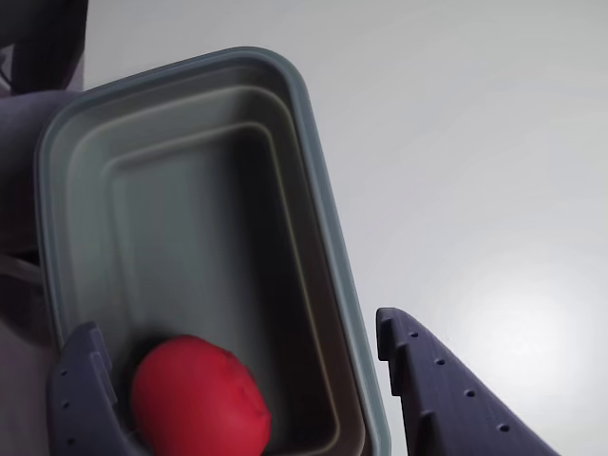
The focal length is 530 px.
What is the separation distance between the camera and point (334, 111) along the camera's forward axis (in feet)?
0.96

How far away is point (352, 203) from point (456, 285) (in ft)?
0.23

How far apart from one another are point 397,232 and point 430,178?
0.119 feet

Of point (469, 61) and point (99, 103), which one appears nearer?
point (99, 103)

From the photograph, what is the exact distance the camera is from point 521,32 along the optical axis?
313mm

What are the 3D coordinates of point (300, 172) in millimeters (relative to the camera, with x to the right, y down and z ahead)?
(-16, -20, 200)

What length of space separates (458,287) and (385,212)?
5.5 centimetres

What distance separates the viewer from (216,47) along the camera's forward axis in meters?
0.31

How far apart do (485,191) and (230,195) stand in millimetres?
138

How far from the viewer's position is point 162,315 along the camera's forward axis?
251 mm

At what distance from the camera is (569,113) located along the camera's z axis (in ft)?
0.96

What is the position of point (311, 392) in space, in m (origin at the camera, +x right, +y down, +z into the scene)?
(-0.015, 0.080, 0.239)

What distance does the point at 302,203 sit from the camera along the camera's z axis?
0.21m

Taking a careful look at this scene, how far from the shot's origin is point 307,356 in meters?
0.24

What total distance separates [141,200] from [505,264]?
0.20 m

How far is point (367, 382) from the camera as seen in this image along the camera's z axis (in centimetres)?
18.6

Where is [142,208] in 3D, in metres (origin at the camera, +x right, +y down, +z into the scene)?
(-0.107, -0.009, 0.264)

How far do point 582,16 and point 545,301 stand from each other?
0.22 meters

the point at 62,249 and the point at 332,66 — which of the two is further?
the point at 332,66

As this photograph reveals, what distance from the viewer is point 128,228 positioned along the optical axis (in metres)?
0.26

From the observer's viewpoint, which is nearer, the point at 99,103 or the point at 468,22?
the point at 99,103
